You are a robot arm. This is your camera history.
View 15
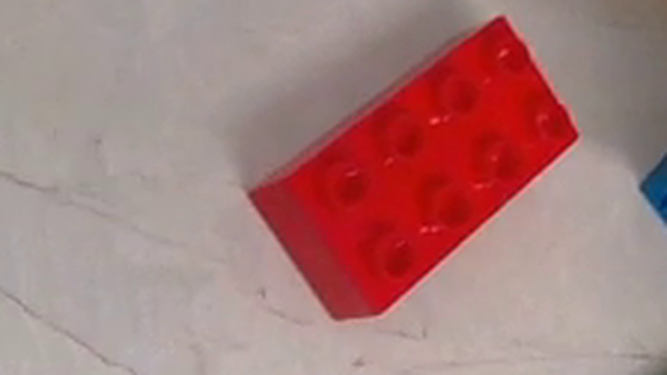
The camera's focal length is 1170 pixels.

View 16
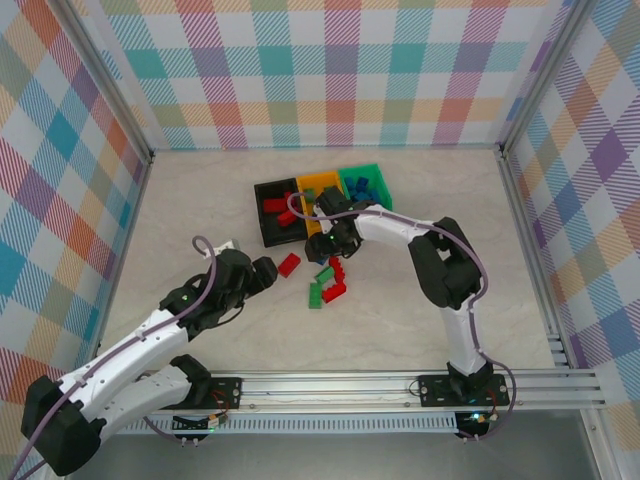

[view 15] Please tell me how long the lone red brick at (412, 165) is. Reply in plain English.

That's around 6.5 cm.

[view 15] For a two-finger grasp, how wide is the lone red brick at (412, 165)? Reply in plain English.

3.2 cm or so.

